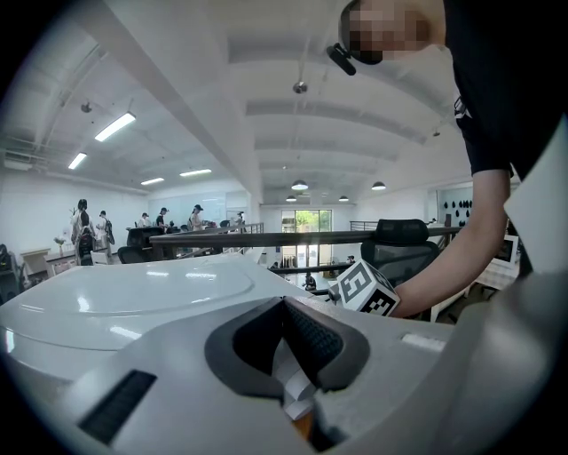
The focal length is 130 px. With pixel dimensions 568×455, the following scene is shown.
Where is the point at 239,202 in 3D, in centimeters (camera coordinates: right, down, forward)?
(-175.6, -101.8, 510.8)

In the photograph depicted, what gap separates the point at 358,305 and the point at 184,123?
6.095 ft

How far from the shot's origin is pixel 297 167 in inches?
211.77

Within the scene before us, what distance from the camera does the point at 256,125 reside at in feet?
10.375

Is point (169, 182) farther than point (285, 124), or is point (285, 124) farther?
point (169, 182)

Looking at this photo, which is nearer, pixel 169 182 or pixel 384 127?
pixel 384 127

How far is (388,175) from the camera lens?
493.2cm

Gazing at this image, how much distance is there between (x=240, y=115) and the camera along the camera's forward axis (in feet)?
7.563

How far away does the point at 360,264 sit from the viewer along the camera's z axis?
197 mm

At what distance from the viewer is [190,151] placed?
368.4cm

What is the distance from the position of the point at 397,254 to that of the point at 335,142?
4.520m

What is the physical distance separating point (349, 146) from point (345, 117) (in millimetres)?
1454

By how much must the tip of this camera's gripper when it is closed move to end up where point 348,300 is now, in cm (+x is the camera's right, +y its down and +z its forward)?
(8.7, 5.3, 6.2)

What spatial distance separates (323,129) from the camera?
336.0 centimetres

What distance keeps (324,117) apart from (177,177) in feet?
19.020

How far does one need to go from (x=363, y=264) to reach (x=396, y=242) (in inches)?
34.11

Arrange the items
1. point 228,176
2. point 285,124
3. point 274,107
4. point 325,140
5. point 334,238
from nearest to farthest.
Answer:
1. point 334,238
2. point 274,107
3. point 285,124
4. point 325,140
5. point 228,176

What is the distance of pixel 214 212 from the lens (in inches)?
195.96

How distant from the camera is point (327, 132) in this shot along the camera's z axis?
349.0 centimetres

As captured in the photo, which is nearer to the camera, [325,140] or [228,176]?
[325,140]

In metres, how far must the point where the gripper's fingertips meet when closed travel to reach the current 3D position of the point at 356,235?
0.889

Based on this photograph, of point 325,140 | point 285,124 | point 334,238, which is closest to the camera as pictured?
point 334,238

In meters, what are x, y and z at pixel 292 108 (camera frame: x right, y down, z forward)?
(0.212, -2.887, 2.625)

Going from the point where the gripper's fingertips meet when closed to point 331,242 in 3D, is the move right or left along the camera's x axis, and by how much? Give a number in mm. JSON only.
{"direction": "right", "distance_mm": 315}

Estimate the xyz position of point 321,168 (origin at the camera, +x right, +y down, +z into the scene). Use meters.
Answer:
(1.602, -2.513, 5.283)

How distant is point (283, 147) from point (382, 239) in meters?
4.431

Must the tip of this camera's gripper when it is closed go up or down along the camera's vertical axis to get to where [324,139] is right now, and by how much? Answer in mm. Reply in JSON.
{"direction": "up", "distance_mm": 2927}
